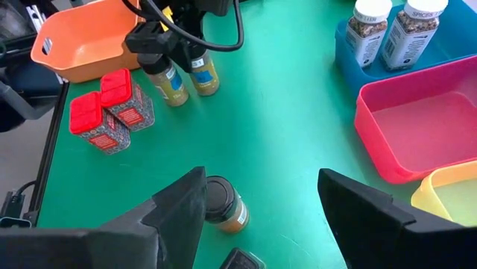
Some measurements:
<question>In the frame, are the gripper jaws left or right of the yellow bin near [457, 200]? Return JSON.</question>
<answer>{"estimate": "left"}</answer>
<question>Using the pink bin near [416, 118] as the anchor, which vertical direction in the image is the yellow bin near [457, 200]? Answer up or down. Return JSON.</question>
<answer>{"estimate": "down"}</answer>
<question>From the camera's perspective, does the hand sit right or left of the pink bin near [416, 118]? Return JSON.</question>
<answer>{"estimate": "left"}</answer>
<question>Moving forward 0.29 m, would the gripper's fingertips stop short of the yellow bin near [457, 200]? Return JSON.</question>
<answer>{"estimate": false}</answer>
